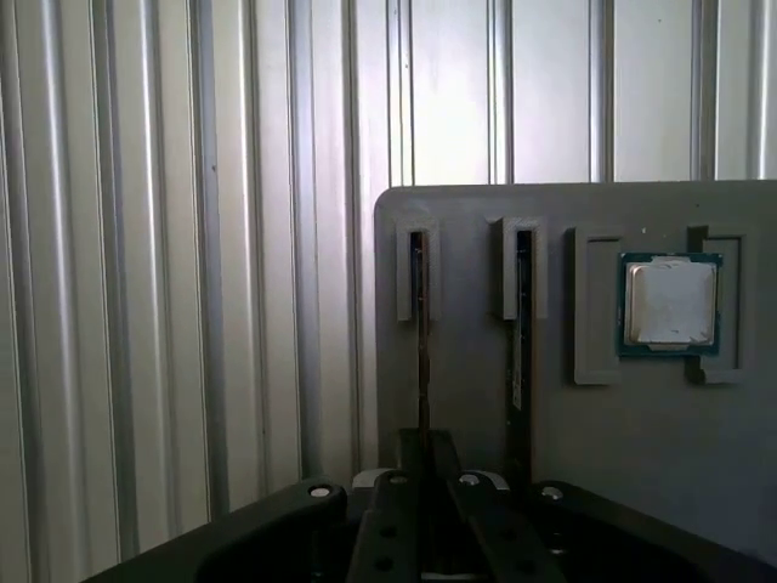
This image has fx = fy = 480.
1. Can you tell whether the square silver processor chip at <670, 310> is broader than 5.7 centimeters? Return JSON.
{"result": false}
